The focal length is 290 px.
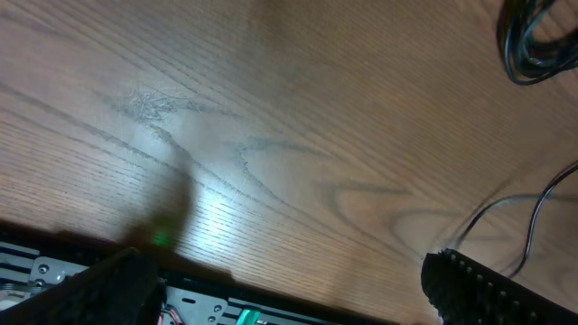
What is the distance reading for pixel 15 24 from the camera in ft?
0.738

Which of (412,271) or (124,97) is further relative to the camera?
(412,271)

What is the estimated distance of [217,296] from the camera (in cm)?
34.1

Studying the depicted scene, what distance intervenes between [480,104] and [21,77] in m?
0.435

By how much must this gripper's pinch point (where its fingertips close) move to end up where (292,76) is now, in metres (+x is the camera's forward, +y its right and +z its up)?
(0.178, 0.002, 0.114)

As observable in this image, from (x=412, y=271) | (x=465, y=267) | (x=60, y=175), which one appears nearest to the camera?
(x=465, y=267)

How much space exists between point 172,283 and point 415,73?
0.343m

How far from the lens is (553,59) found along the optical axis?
0.991 feet

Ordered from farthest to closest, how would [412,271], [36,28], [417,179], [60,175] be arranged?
[412,271], [417,179], [60,175], [36,28]

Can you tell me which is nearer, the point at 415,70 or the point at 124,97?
the point at 124,97

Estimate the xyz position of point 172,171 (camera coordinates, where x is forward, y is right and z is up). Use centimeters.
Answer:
(29.4, -11.9, -0.9)

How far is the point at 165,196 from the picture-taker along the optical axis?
0.305 meters

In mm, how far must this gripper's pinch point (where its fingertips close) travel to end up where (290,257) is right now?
283

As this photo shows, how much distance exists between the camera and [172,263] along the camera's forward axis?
342 mm

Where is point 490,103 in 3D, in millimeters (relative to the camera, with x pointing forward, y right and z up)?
(317, 218, 65)

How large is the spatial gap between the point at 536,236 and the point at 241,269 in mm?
420

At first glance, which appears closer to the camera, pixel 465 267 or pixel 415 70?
pixel 465 267

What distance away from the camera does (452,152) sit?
336mm

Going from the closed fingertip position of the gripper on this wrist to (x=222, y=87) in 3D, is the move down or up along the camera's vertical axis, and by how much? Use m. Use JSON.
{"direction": "up", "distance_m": 0.103}

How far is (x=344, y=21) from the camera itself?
26.0 cm

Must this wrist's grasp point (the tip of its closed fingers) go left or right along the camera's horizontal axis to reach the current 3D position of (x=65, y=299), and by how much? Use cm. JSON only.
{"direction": "left", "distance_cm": 4.8}

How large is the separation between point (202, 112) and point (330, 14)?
0.473 feet

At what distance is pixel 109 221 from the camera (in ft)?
1.006

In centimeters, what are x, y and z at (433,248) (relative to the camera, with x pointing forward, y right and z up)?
(39.8, 19.5, -11.7)

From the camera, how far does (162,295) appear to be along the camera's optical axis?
32.3 cm

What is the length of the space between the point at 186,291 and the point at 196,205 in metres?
0.101

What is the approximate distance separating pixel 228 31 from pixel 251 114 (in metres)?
0.075
